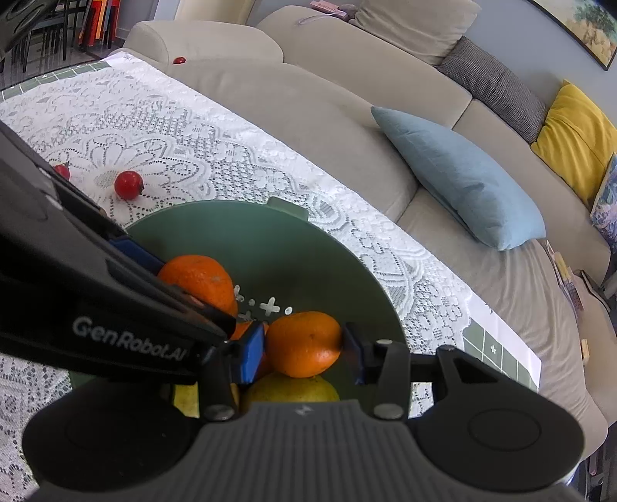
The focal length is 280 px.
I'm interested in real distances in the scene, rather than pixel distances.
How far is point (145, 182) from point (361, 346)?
29.9cm

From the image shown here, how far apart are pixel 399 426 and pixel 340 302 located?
0.168 meters

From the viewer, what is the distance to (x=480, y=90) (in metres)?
0.829

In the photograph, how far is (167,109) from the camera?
0.410m

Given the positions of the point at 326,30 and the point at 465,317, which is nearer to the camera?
the point at 465,317

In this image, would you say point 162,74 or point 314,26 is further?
point 314,26

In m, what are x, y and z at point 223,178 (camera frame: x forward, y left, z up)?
(0.345, 0.101, 0.103)

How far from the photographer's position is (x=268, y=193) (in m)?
0.357

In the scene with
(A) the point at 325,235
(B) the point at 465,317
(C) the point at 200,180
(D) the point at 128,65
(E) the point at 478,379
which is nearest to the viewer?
(E) the point at 478,379

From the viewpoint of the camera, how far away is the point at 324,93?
72.7cm

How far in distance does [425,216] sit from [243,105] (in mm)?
424

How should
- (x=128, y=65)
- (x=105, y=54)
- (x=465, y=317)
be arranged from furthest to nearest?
1. (x=105, y=54)
2. (x=128, y=65)
3. (x=465, y=317)

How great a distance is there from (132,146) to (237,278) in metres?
0.257

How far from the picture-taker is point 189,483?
0.034 metres

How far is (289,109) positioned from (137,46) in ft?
2.008

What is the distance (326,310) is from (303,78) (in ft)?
2.665

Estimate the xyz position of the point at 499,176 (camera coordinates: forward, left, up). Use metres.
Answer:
(0.510, -0.428, 0.183)

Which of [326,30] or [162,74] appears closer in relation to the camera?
[162,74]

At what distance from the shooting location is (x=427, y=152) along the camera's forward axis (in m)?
0.545

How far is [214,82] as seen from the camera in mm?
561

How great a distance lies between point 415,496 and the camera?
0.106ft

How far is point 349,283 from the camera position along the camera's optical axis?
211mm

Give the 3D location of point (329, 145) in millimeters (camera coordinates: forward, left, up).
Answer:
(529, -49, 222)
